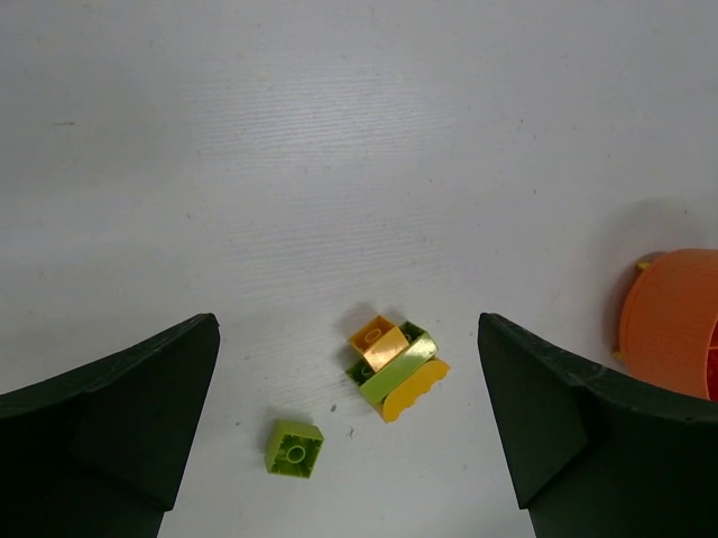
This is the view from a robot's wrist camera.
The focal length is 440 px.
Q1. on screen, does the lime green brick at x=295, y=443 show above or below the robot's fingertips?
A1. below

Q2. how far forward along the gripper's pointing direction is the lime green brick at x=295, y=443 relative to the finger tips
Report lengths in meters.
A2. 0.02

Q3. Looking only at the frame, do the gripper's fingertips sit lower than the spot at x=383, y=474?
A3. no

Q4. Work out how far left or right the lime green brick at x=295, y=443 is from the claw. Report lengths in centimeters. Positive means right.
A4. -4

